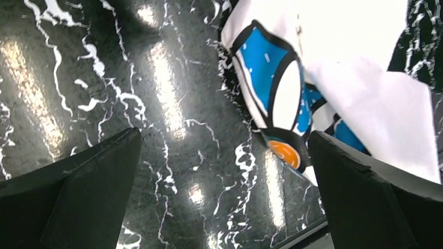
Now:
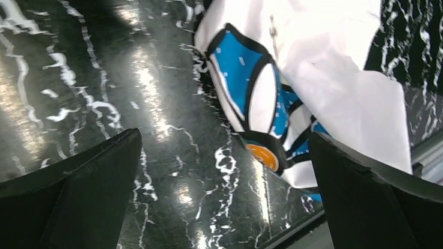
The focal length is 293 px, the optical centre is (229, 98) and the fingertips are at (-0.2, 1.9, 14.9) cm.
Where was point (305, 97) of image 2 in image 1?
[329, 95]
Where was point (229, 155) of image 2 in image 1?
[249, 152]
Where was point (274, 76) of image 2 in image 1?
[299, 74]
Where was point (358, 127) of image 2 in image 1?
[383, 128]
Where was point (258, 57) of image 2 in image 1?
[283, 54]
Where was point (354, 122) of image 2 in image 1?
[379, 122]
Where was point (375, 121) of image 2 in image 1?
[401, 122]
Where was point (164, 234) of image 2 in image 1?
[182, 227]
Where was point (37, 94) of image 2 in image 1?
[69, 83]
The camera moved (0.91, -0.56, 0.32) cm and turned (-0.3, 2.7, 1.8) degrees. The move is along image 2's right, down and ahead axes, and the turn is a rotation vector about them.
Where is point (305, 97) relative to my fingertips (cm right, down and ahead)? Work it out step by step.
Match in image 1: (329, 95)
Lens distortion: small
Without the rotation = (329, 95) rotated by (0.3, -2.7, -1.8) degrees = (314, 91)
Disparity in x = 314 - 305 = 9 px, too small to triangulate
Depth ≈ 27.4 cm
Right of the camera = (x - centre x) * depth / focal length = (305 - 229) * 27.4 / 293 = 7.1 cm
Down from the camera = (y - centre y) * depth / focal length = (97 - 98) * 27.4 / 293 = -0.1 cm
From the fingertips = (right, down, depth) - fingertips = (7.1, -0.1, 27.4) - (-0.2, 1.9, 14.9) = (7.3, -2.0, 12.5) cm
Between the fingers? no
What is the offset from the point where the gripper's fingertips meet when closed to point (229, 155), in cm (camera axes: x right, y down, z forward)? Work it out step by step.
Match in image 1: (249, 152)
Lens distortion: small
Without the rotation = (249, 152) rotated by (0.3, -2.7, -1.8) degrees = (237, 150)
Disparity in x = 237 - 229 = 8 px, too small to triangulate
Depth ≈ 35.2 cm
Right of the camera = (x - centre x) * depth / focal length = (229 - 229) * 35.2 / 293 = 0.0 cm
Down from the camera = (y - centre y) * depth / focal length = (155 - 98) * 35.2 / 293 = 6.8 cm
From the fingertips = (right, down, depth) - fingertips = (0.0, 6.8, 35.2) - (-0.2, 1.9, 14.9) = (0.2, 4.9, 20.3) cm
Between the fingers? no
